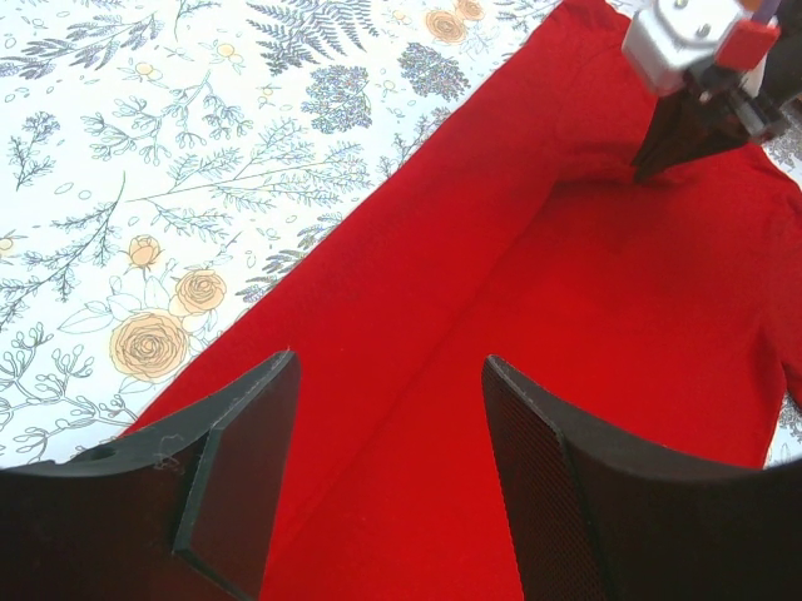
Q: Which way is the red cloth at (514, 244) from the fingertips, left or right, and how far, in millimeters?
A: right: 90 millimeters
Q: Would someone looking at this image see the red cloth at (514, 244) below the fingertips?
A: no
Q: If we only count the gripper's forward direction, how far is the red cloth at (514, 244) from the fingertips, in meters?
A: approximately 0.183 meters
